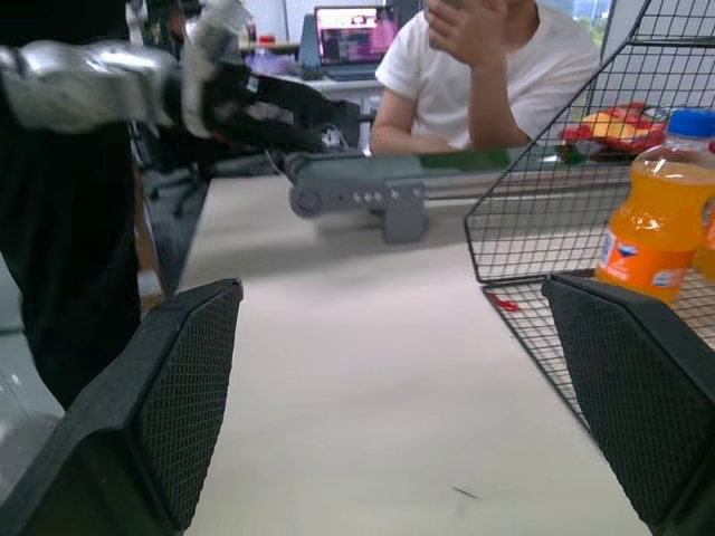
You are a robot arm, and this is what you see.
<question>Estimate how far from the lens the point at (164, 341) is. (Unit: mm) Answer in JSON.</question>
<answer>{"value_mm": 67}</answer>
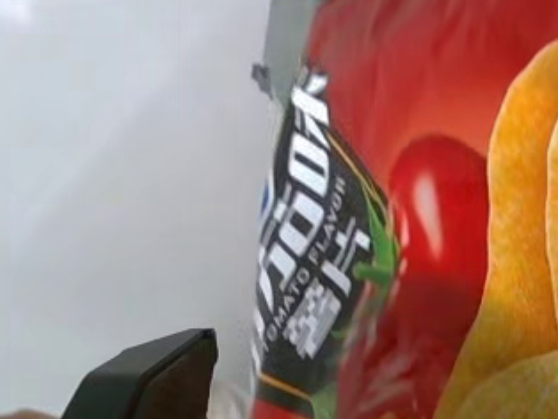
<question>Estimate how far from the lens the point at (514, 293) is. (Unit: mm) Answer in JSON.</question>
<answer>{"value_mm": 81}</answer>
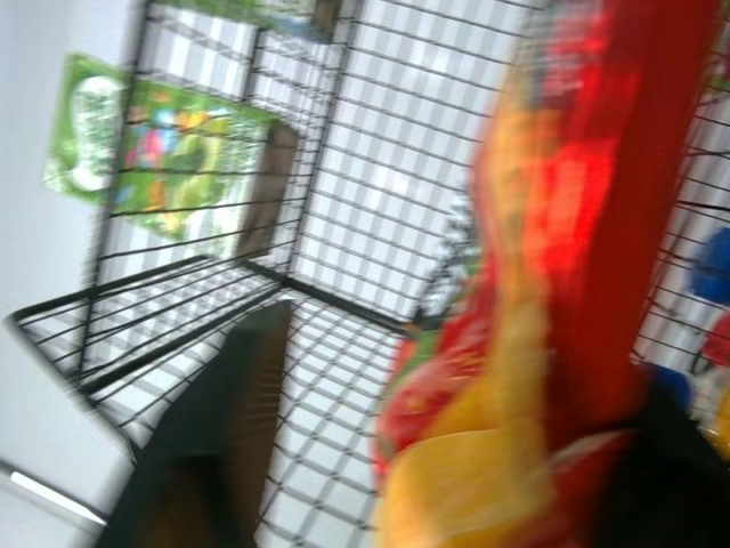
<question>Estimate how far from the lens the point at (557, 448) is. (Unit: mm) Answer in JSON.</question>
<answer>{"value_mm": 63}</answer>
